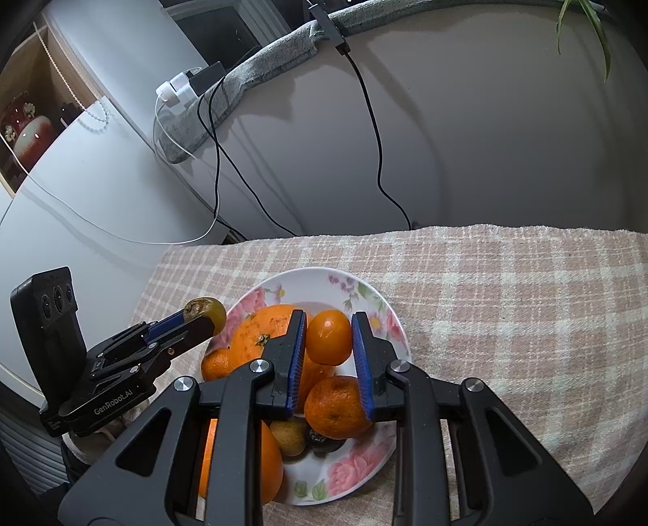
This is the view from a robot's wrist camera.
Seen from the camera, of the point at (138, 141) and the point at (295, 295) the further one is the point at (138, 141).
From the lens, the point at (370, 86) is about 9 inches away.
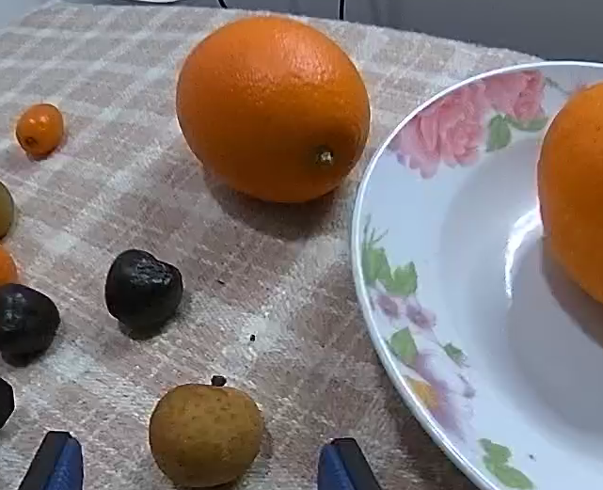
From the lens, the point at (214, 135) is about 7 inches away.
